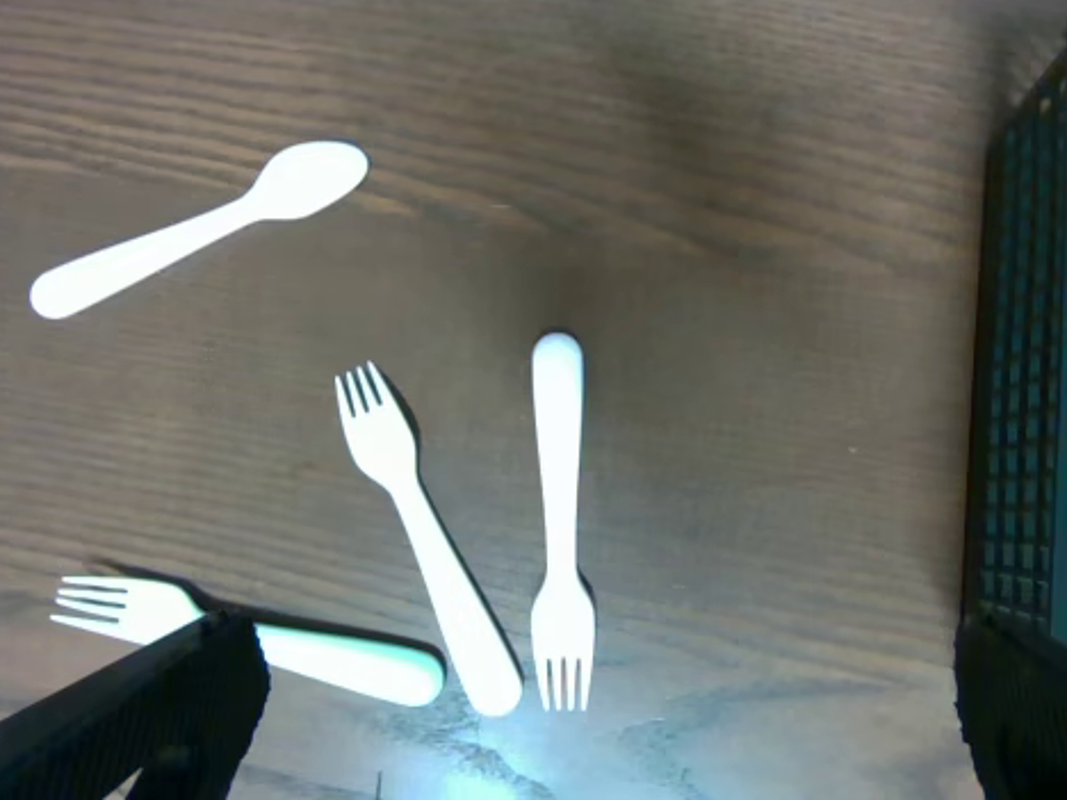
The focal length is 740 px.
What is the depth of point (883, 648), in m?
0.316
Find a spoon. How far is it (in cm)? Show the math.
Position in the image: (311, 174)
Endpoints: (38, 311), (360, 150)
Apparent size = sqrt((360 - 38)**2 + (311 - 150)**2) = 360 px
Actual size ~ 16.1 cm
Distance from the camera = focal length * actual size / apparent size = 740 * 16.1 / 360 = 33.1 cm
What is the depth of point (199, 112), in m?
0.346
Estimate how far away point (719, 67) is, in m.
0.355
